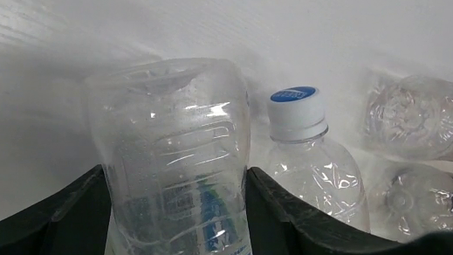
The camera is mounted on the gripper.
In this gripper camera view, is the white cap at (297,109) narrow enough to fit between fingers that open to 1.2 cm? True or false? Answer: false
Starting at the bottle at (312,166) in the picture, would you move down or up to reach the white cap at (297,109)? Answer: up
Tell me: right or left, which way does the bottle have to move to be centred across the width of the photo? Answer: left
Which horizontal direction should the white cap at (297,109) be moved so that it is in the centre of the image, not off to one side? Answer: left
